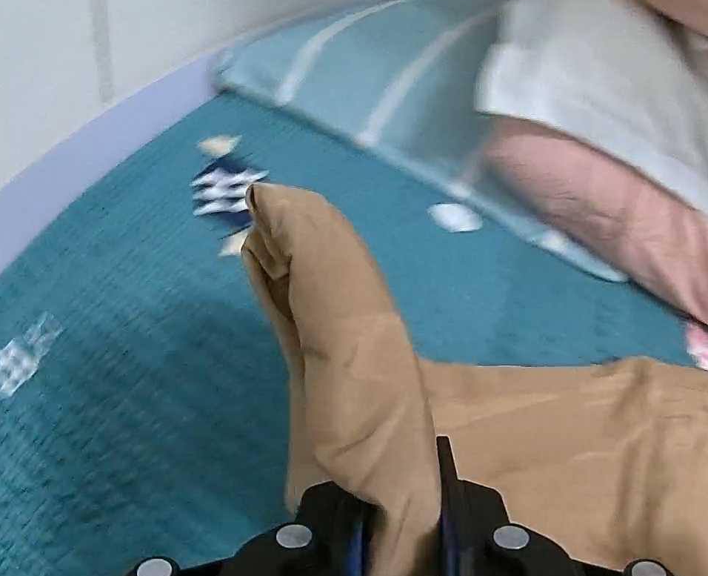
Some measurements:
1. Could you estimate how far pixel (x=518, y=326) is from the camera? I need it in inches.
14.0 inches.
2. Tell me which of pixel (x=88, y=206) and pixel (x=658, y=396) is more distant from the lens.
Pixel (x=88, y=206).
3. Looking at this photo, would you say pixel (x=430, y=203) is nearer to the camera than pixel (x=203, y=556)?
No.
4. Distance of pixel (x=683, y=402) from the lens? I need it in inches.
11.9 inches.
